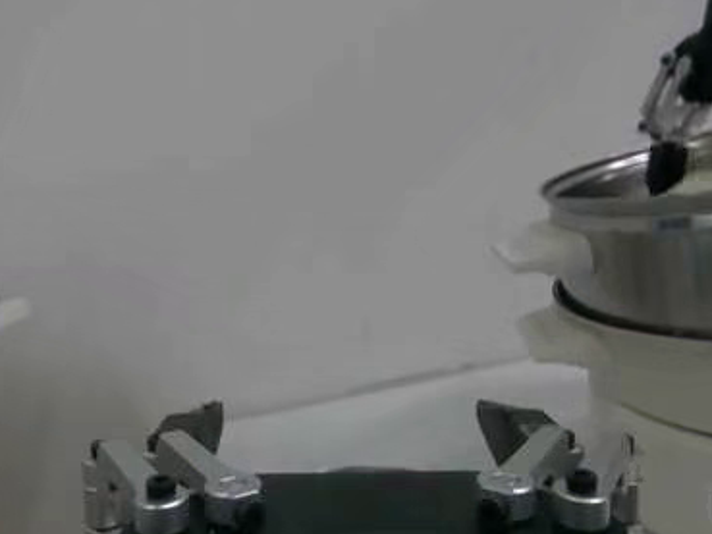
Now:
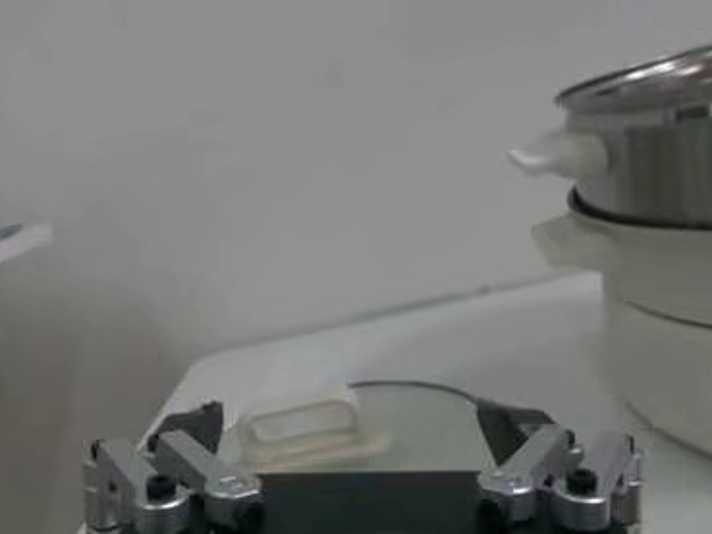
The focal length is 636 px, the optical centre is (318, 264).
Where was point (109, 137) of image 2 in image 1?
[91, 209]
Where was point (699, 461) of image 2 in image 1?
out of view
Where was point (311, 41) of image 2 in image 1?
[296, 119]
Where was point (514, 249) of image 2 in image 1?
[497, 325]
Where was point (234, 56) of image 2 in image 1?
[219, 132]
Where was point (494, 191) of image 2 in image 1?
[477, 268]
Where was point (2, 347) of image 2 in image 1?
out of view
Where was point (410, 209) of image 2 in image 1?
[393, 284]
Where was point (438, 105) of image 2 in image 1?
[421, 182]
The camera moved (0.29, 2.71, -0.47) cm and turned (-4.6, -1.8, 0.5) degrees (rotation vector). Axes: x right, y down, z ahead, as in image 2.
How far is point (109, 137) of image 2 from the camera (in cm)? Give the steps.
Same point in image 1: (91, 209)
Lens distortion: small
With the camera's turn undone = (91, 209) rotated by (4.6, 1.8, -0.5) degrees = (110, 160)
Shift in y = 160 - 137 = 23 px
Pixels from centre = 160 - 264 = -104 px
Depth = (focal length * move down - pixels from centre * move ahead) / shift = (636 * 2.71 - (-104) * (-0.47)) / 23 = (1723.56 - 48.88) / 23 = 1674.68 / 23 = 72.8 cm
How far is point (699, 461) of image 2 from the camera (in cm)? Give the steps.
Same point in image 1: out of view, so can't triangulate
Depth: about 37.0 cm
